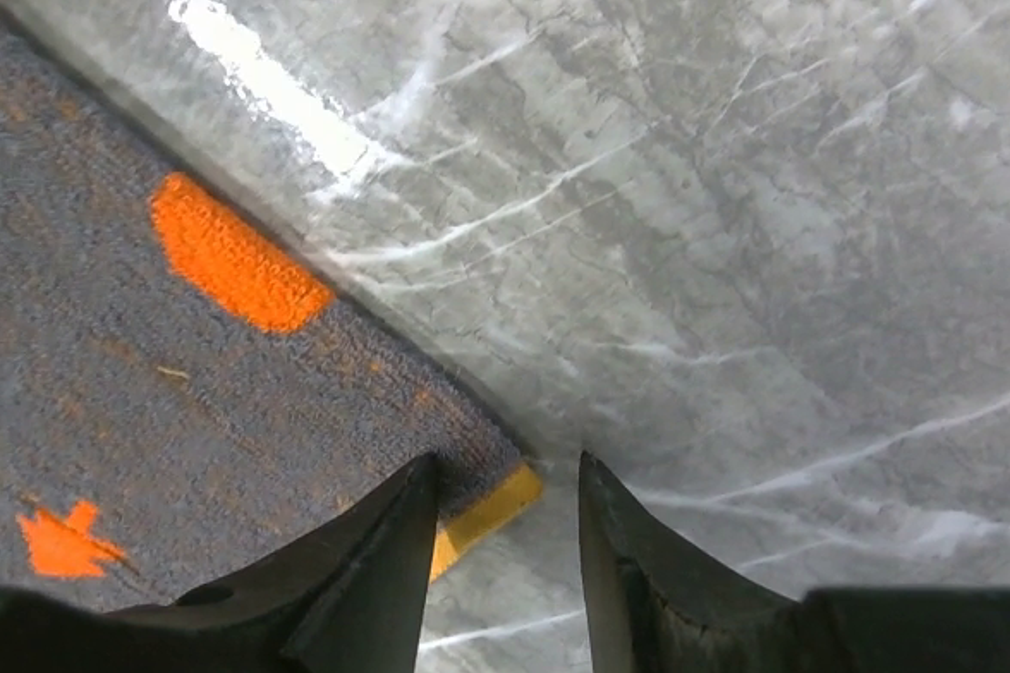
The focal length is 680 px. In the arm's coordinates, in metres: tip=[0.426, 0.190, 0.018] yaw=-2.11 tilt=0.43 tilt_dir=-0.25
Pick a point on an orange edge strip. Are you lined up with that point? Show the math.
Orange edge strip: at (521, 486)
Spot straight below the gripper: (504, 469)
Gap right in the image ≈ 0.003 m
Gap up in the image ≈ -0.004 m
Image right, in the arm's axes = (cos(yaw), sin(yaw)) = (cos(-2.11), sin(-2.11)) = (-0.513, -0.858)
Image up, in the arm's axes = (-sin(yaw), cos(yaw)) = (0.858, -0.513)
Move = gap right × image right + gap up × image up = 0.003 × (-0.513, -0.858) + (-0.004) × (0.858, -0.513) = (-0.005, -0.001) m
Target = tip + move = (0.426, 0.190) + (-0.005, -0.001) = (0.421, 0.189) m
Distance to move = √((-0.005)² + (-0.001)²) = 0.005 m
Lined up (within 0.02 m)? 0.005 < 0.02, so yes
